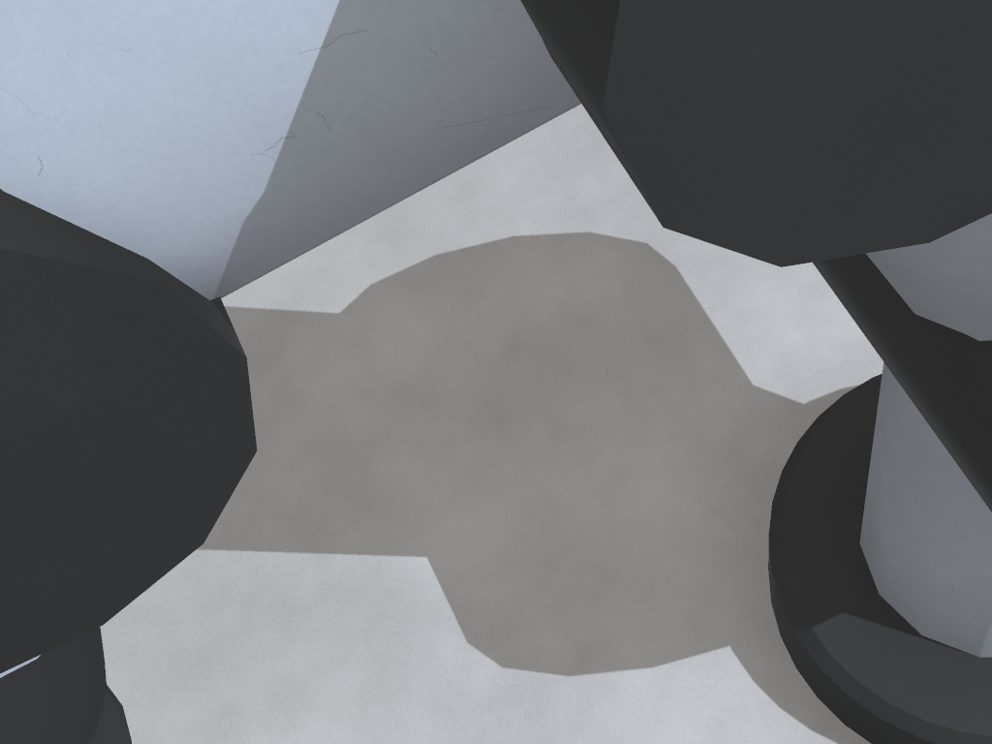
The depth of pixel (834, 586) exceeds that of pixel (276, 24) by 12 in.
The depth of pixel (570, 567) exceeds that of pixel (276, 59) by 14 in.
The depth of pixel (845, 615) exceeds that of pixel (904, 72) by 12 in.
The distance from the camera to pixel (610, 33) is 5 in.
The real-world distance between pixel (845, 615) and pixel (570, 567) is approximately 4 in.
